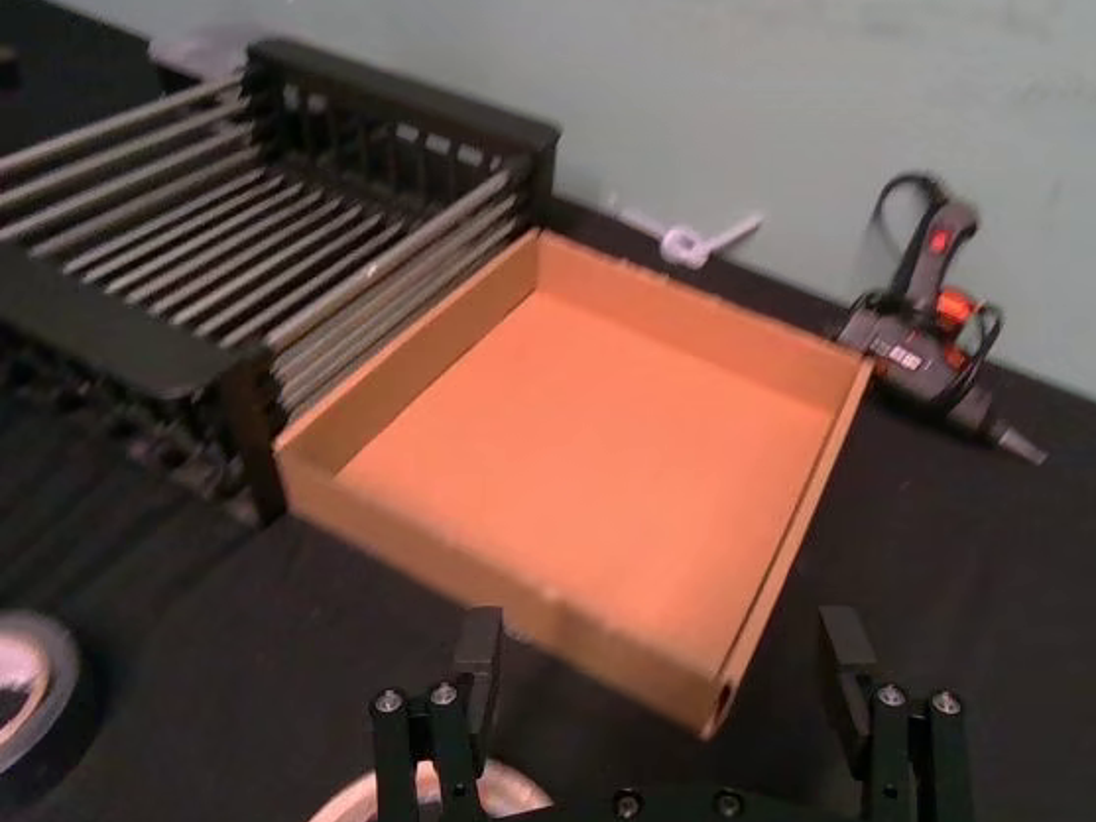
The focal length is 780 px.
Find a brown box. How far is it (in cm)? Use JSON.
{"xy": [593, 447], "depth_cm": 37.5}
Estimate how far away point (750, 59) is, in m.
0.435
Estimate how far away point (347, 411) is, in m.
0.337
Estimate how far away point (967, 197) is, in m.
0.419
